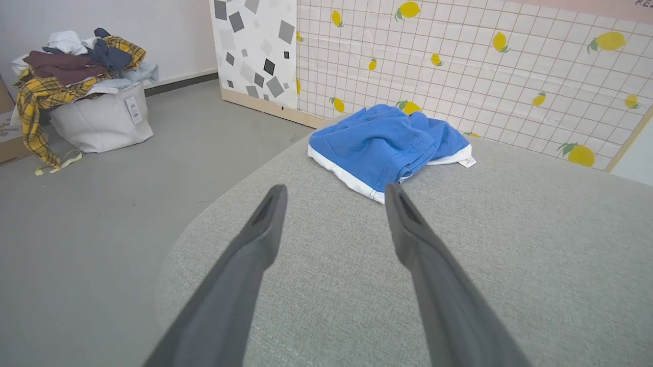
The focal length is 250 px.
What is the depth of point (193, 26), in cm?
155.8
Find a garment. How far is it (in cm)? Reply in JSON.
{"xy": [379, 146], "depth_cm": 31.2}
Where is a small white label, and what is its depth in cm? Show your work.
Position in the image: (130, 101)
Edge pixels: (129, 97), (138, 123)
Apparent size = √((138 − 129)² + (123 − 97)²) = 28 px
Actual size ≈ 10.7 cm
Distance = focal length × actual size ÷ apparent size = 250 × 10.7 ÷ 28 = 95.5 cm
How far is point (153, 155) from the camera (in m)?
1.032
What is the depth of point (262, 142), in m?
1.157
